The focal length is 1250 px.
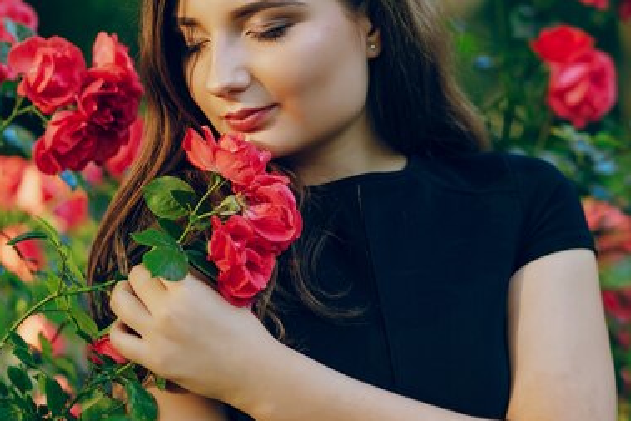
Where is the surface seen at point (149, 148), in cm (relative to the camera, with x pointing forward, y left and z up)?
(190, 25, 9)

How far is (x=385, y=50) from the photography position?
6.47 feet

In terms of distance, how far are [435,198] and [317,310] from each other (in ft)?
0.96

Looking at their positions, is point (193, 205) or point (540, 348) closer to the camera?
point (193, 205)

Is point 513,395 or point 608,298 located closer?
point 513,395

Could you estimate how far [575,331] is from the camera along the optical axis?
171cm

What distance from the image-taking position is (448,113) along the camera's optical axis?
209 centimetres

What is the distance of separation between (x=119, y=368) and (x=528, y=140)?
1.42 metres

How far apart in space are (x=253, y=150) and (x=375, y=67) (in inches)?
25.1

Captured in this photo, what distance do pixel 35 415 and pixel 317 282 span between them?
45 cm

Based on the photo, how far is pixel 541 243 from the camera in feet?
6.00

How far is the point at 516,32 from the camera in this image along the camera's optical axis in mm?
2663

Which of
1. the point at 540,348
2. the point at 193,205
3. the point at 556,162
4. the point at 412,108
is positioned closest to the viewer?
the point at 193,205

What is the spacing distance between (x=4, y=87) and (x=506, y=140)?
3.50 feet

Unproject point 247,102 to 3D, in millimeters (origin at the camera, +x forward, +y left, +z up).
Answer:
(1728, 95, 150)

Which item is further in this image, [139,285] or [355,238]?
[355,238]

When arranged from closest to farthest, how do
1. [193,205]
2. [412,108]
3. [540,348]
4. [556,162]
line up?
[193,205]
[540,348]
[412,108]
[556,162]

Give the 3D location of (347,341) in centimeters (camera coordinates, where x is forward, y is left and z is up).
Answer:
(174, -4, -18)

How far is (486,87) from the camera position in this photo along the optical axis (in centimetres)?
340

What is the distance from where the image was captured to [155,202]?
138 centimetres

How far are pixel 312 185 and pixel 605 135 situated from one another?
2.33 feet

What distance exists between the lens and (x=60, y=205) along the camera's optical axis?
3.06 m

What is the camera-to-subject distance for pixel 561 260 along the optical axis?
1801 mm
